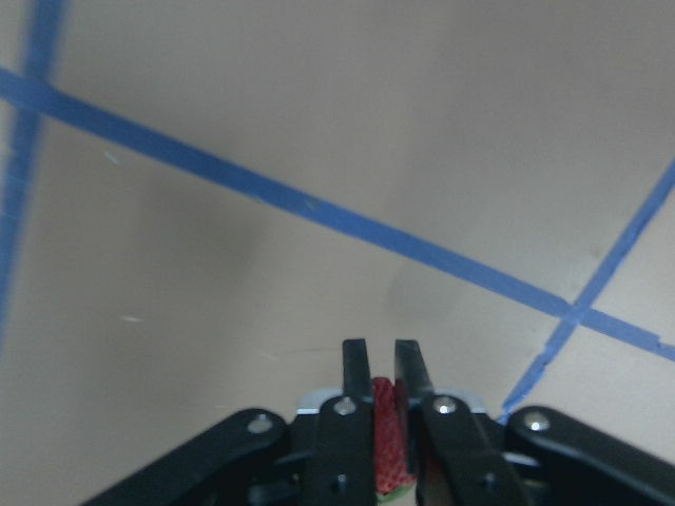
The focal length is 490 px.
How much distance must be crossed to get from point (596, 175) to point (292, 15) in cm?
13.4

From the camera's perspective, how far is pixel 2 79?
0.151 m

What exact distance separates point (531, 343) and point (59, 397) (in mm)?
207

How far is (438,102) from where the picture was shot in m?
0.177

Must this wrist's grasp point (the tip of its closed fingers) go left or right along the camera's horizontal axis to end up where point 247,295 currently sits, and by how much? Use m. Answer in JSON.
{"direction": "left", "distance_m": 0.051}

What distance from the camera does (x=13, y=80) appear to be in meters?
0.152

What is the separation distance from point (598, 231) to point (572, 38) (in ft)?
0.268

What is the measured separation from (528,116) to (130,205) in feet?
0.489

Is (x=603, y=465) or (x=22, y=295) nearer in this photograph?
(x=603, y=465)

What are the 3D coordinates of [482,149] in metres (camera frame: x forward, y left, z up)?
(0.187, -0.052, 0.039)

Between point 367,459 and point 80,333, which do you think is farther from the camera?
point 80,333

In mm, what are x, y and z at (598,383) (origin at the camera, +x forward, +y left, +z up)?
(251, -129, -67)

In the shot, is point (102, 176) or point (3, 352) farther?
point (3, 352)

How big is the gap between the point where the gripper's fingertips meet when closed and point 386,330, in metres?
0.056

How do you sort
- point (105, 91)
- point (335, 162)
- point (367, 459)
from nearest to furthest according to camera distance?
1. point (367, 459)
2. point (105, 91)
3. point (335, 162)

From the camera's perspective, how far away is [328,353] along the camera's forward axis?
21.4 centimetres

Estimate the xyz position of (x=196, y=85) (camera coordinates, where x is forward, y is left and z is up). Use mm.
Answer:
(161, 49, 54)

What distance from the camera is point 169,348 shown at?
20.0cm

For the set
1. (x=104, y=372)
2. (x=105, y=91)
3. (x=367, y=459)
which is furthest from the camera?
(x=104, y=372)

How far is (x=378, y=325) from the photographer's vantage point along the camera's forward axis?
213 mm

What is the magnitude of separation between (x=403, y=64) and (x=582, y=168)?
0.086 meters

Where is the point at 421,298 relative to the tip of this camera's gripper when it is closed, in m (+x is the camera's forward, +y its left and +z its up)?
(0.052, -0.021, 0.018)

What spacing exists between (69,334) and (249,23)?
13.4cm

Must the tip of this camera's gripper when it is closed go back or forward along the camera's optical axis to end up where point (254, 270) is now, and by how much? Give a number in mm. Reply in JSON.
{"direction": "forward", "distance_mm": 33}

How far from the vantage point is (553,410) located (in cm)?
11.2

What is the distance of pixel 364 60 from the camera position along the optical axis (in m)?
0.166

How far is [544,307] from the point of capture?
0.224 metres
